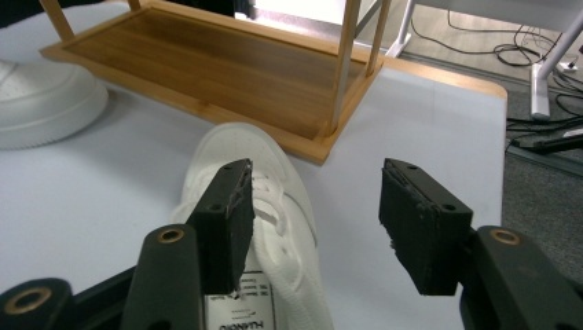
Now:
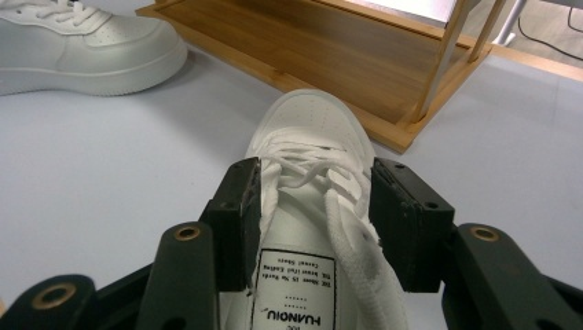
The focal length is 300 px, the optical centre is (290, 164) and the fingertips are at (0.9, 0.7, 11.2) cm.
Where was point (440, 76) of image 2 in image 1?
[343, 91]
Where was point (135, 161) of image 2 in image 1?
[68, 212]
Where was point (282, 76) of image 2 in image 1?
[207, 107]
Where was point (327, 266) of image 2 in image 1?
[263, 278]
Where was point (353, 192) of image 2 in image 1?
[274, 213]
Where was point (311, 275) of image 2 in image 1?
[250, 289]
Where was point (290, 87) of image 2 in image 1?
[216, 117]
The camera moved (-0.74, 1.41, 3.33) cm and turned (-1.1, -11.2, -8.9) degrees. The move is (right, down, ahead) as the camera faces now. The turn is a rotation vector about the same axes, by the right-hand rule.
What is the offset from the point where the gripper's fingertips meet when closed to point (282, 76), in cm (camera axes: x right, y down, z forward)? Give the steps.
Match in image 1: (207, 107)
Lens distortion: small
With the camera's turn undone = (207, 107) rotated by (1.1, 11.2, 8.9) degrees = (277, 95)
Disparity in y = 95 − 76 = 19 px
Pixels from centre = 95 − 164 = -69 px
Depth = (focal length × move down − pixels from centre × move ahead) / disparity = (300 × 1.41 − (-69) × 3.33) / 19 = (423 − (-229.77)) / 19 = 652.77 / 19 = 34.4 cm
Right of the camera = (x − centre x) × depth / focal length = (282 − 290) × 34.4 / 300 = -0.9 cm
Down from the camera = (y − centre y) × depth / focal length = (76 − 164) × 34.4 / 300 = -10.1 cm
Offset = (right, down, depth) − fingertips = (-0.9, -10.1, 34.4) − (0.9, 0.7, 11.2) = (-1.8, -10.8, 23.2) cm
Between the fingers? no
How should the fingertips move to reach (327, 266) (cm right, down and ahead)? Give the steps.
Match in image 1: (263, 278)
Lens distortion: small, but there's too little parallax to triangulate reliably
Depth ≈ 11.5 cm
Right of the camera = (x − centre x) × depth / focal length = (327 − 290) × 11.5 / 300 = 1.4 cm
Down from the camera = (y − centre y) × depth / focal length = (266 − 164) × 11.5 / 300 = 3.9 cm
Offset = (right, down, depth) − fingertips = (1.4, 3.9, 11.5) − (0.9, 0.7, 11.2) = (0.5, 3.2, 0.3) cm
Between the fingers? no
